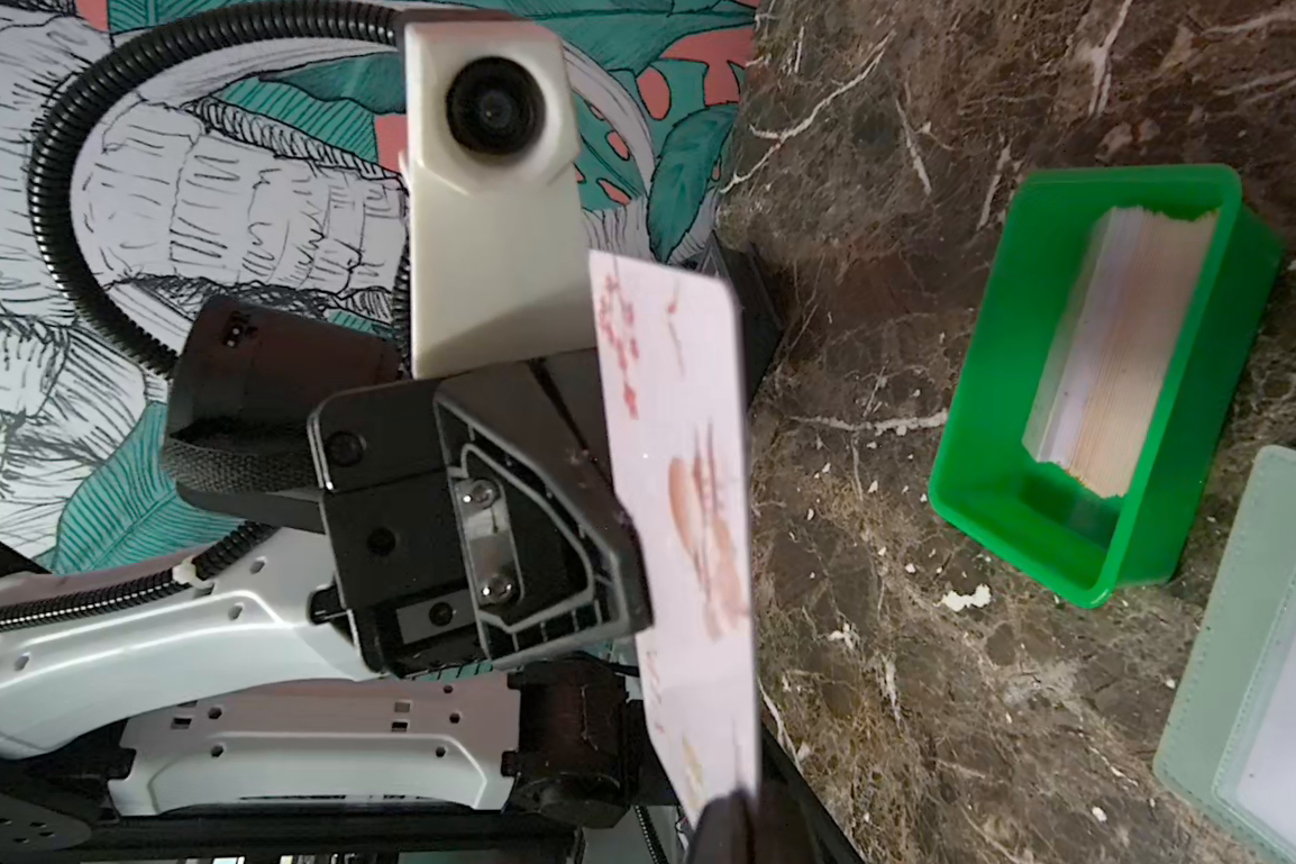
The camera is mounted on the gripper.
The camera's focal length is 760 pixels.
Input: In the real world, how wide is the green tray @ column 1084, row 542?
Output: Approximately 0.094 meters.
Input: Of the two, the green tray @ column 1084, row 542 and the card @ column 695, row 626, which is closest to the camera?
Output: The card.
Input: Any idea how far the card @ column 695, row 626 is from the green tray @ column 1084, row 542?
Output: Approximately 0.224 meters.
